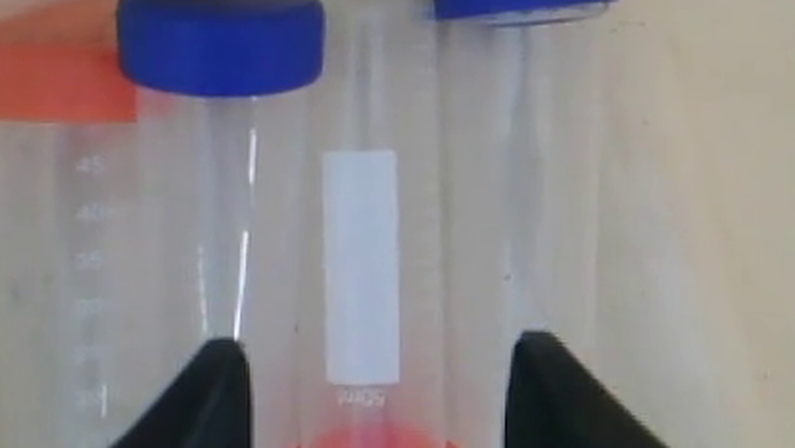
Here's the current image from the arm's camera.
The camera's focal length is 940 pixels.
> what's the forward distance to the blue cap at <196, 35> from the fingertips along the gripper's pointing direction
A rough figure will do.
Roughly 45 millimetres.
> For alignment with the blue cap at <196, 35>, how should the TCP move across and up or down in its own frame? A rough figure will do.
28 millimetres left; 37 millimetres up.
